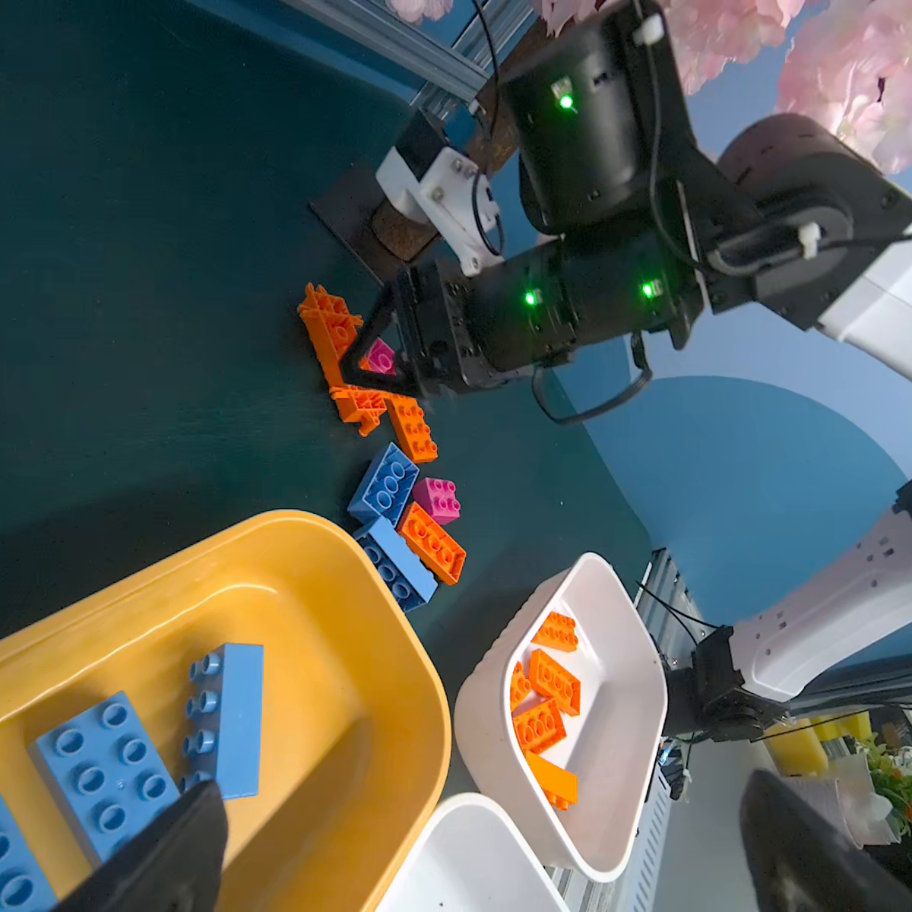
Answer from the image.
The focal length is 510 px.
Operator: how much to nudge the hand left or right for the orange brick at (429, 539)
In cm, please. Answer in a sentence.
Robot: The horizontal offset in the image from the tool tip to the orange brick at (429, 539) is 3.7cm left.
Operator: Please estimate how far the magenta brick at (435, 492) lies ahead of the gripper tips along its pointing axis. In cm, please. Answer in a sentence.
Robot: Depth-wise, along the approach, the magenta brick at (435, 492) lies in front of the fingers by 31.8cm.
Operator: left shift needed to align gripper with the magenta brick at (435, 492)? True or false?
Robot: true
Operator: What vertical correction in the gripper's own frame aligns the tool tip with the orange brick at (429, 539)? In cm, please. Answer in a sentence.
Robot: In the end effector's frame, the vertical correction needed to align with the orange brick at (429, 539) is 12.0cm down.
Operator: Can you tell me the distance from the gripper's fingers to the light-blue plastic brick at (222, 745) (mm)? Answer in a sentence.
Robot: Distance from the claw tips to the light-blue plastic brick at (222, 745) is estimated at 182mm.
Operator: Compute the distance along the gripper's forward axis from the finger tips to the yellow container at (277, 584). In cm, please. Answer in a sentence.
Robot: In the gripper's forward direction, the gap from the tips to the yellow container at (277, 584) measures 18.6cm.
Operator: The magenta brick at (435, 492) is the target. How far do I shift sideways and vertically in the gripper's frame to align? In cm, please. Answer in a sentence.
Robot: The in-plane displacement from the gripper axis to the magenta brick at (435, 492) amounts to 3.4cm left and 9.5cm down.
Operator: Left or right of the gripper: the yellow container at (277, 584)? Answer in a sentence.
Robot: Aligning the TCP with the yellow container at (277, 584) requires a shift to the left.
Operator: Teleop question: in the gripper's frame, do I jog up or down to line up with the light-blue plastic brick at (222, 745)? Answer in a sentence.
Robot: In the gripper's frame, pointing straight at the light-blue plastic brick at (222, 745) requires the gripper to move down.
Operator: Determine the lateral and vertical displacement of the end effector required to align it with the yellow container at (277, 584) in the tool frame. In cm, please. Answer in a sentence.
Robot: To center the yellow container at (277, 584) on the tool axis, the gripper moves 11.5cm left and 8.5cm down.
